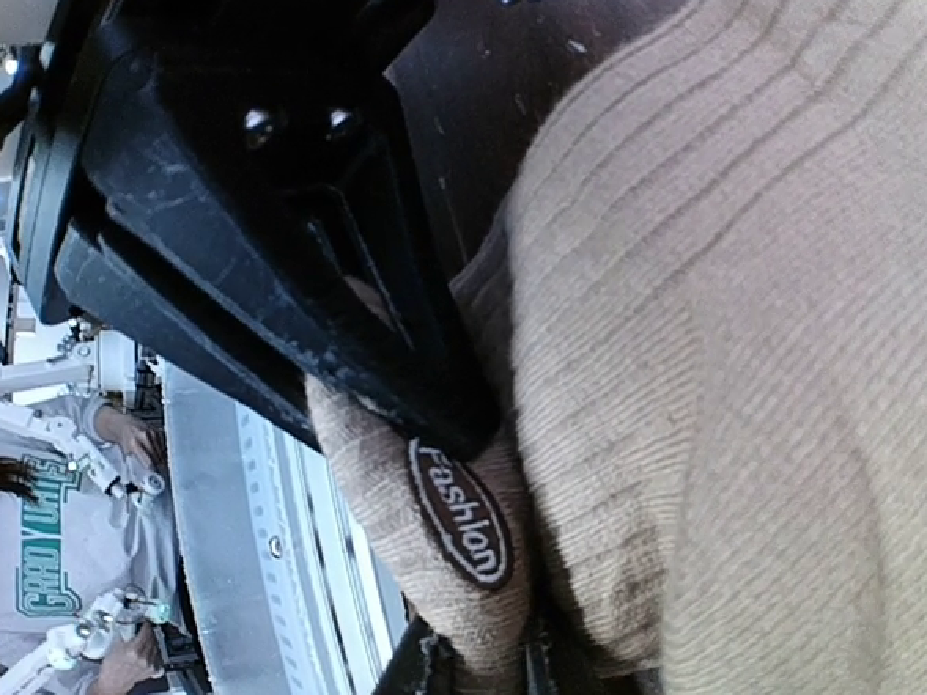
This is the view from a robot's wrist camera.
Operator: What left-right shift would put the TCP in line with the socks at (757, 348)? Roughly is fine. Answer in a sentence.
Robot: The TCP must translate sideways to align with the socks at (757, 348), by 32 mm right.
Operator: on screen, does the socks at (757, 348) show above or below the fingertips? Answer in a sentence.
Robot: In the image, the socks at (757, 348) is above the fingertips.
